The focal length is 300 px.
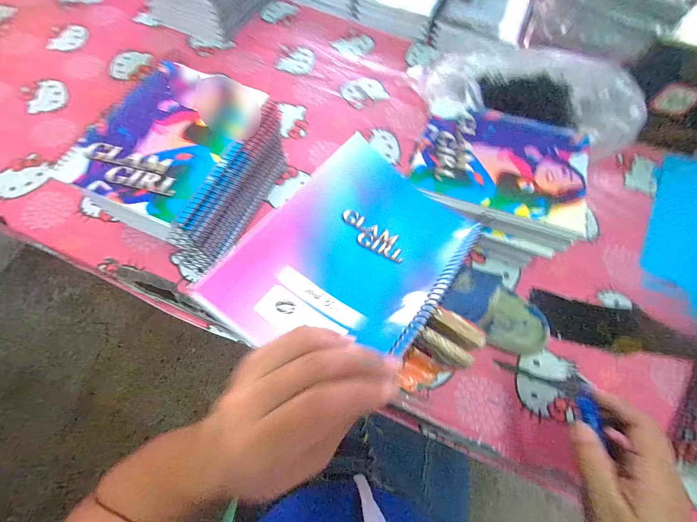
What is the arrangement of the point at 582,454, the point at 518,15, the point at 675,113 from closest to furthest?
the point at 582,454 < the point at 675,113 < the point at 518,15

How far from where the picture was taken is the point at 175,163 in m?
0.315

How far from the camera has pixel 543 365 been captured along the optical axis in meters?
0.362

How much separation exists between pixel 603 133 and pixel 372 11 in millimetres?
491

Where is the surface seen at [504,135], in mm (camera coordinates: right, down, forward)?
(196, -157, 372)

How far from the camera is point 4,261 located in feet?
3.953

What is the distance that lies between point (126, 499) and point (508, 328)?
1.328 ft

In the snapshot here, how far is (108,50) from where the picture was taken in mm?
572

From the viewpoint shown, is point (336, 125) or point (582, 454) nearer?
point (582, 454)

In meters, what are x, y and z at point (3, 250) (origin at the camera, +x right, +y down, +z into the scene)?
(-1.409, -0.041, 1.212)

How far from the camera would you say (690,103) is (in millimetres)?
492

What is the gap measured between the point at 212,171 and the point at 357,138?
0.524 feet

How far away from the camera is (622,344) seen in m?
0.383

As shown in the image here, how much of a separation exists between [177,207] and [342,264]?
0.182 m

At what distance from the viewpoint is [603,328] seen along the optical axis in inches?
15.50

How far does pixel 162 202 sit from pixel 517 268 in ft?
1.456

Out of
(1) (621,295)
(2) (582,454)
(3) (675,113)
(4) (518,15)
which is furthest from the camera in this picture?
(4) (518,15)

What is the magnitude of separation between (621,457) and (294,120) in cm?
56.4

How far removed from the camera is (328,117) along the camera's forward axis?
20.43 inches

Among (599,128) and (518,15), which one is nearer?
(599,128)

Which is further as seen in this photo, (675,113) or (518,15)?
(518,15)

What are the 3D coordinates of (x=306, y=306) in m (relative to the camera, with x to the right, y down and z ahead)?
(-0.030, 0.033, 0.215)

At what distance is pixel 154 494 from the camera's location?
0.223 m
